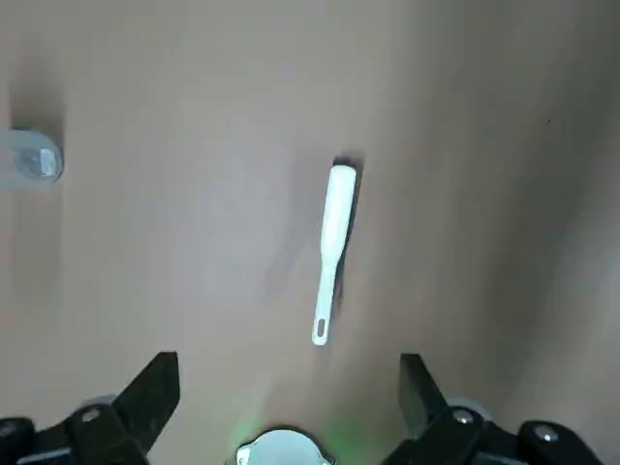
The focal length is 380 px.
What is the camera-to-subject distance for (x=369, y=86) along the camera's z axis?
1.865 feet

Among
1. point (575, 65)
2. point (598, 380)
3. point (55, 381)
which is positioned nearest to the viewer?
point (575, 65)

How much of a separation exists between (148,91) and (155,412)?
22.95 inches

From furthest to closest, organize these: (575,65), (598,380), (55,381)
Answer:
(55,381) → (598,380) → (575,65)

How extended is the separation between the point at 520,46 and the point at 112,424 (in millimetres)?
662

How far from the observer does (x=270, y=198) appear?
0.62m

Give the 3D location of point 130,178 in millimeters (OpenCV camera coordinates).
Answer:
(-300, -98, 619)

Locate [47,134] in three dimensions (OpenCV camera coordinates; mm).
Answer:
(-431, -170, 608)

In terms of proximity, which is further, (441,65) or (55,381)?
(55,381)

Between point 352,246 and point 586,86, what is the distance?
424 millimetres

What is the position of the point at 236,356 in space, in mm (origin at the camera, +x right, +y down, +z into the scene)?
(-137, 218, 688)

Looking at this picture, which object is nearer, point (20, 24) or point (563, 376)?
point (20, 24)

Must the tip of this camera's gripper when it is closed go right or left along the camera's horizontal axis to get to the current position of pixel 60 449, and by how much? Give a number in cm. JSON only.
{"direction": "left", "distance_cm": 5.4}

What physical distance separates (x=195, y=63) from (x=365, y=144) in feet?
0.95

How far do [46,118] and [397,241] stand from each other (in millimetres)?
606

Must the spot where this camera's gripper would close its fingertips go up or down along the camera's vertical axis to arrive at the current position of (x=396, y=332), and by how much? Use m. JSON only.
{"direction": "down", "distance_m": 0.117}

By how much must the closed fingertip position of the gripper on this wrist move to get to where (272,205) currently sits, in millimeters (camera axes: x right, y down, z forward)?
(-56, -103, 463)

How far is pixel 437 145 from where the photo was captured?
0.58m

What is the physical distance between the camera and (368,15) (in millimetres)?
545

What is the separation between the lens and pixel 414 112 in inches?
22.62

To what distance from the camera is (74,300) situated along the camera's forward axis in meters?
0.68

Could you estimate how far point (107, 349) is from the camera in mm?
697

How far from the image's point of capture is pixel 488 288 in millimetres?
635

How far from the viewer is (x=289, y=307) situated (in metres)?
0.66

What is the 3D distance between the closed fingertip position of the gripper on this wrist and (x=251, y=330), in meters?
0.54

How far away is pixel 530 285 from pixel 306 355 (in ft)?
1.32
